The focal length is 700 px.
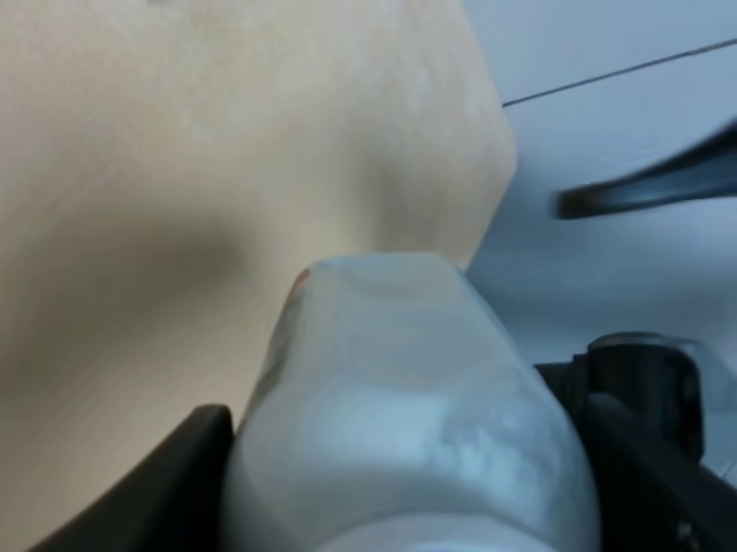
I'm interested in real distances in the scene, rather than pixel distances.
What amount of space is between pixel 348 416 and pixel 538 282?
51.0 cm

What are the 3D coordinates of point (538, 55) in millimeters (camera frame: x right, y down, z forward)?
(102, -141, 441)

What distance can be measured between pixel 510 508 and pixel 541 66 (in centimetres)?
40.7

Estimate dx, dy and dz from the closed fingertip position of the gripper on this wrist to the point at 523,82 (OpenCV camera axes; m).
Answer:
(0.093, -0.159, 0.334)

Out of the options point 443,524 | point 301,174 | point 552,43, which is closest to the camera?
point 443,524

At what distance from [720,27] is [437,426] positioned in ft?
1.309

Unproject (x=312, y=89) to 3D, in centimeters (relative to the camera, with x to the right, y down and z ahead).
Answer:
(-2.8, -8.5, 31.2)

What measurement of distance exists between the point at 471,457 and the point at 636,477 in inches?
0.82

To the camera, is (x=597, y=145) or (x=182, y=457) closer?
(x=182, y=457)

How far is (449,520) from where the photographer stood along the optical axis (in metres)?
0.080

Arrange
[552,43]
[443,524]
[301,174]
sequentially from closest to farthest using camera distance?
1. [443,524]
2. [301,174]
3. [552,43]

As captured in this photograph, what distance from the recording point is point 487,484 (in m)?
0.090

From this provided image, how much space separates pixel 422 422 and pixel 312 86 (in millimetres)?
249

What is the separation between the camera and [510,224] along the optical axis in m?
0.546

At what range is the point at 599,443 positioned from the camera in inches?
3.89

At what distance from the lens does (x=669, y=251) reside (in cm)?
52.1

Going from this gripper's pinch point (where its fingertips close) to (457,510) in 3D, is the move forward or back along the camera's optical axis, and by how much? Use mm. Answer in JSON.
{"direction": "back", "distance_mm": 42}

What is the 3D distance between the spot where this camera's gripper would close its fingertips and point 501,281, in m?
0.477

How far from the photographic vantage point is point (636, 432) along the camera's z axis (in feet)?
0.312

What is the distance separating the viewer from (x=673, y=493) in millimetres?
79

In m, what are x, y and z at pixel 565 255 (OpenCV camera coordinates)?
(0.151, -0.019, 0.553)

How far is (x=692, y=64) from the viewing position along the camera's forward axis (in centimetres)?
42.3

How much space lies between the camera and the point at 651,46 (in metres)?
0.419

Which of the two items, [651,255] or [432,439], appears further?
[651,255]

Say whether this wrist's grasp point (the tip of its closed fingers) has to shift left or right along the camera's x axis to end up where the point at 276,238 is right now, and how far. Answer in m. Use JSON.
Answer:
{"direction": "left", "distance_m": 0.045}

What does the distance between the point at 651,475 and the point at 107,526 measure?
2.44 inches

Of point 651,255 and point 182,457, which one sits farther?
point 651,255
